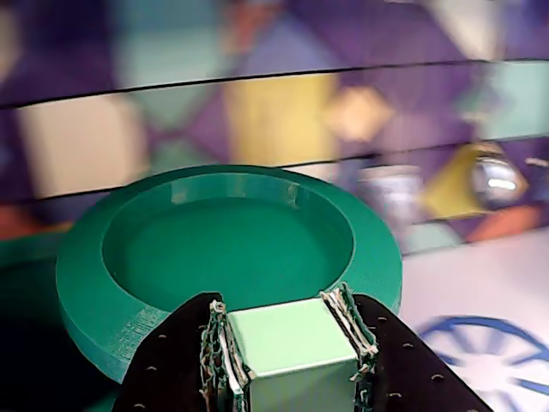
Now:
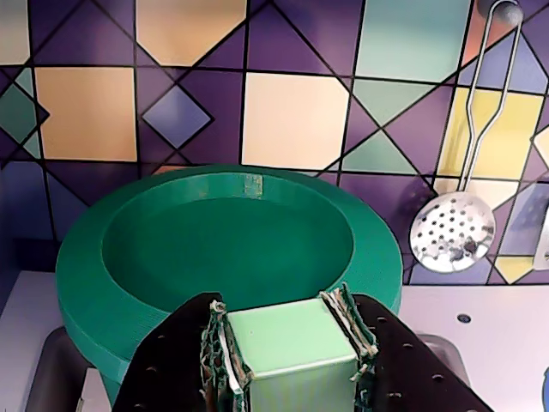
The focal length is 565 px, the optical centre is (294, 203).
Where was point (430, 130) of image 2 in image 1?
[220, 129]
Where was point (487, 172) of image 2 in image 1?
[289, 159]
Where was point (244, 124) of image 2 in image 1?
[29, 154]
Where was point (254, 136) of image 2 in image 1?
[42, 164]
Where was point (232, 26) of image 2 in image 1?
out of view
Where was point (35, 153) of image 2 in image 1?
out of view
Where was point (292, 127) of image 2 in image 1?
[79, 149]
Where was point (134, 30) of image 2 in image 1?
out of view
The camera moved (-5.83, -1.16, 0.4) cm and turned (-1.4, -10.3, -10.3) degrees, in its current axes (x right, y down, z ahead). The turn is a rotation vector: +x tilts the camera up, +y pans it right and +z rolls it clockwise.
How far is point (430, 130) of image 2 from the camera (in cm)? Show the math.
Match in image 1: (220, 129)
Lens distortion: small
With the camera's turn undone = (220, 129) rotated by (1.4, 10.3, 10.3) degrees = (337, 112)
Shift in x = 337 - 430 = -93 px
Pixels from centre = 337 - 294 = 43 px
Depth = (focal length * move right - pixels from centre * move ahead) / shift = (565 * (-5.83) - 43 * 0.4) / (-93) = (-3293.95 - 17.2) / (-93) = -3311.15 / (-93) = 35.6 cm
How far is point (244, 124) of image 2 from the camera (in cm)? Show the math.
Match in image 1: (29, 154)
Lens distortion: too large to triangulate
Depth by eye: about 34.0 cm
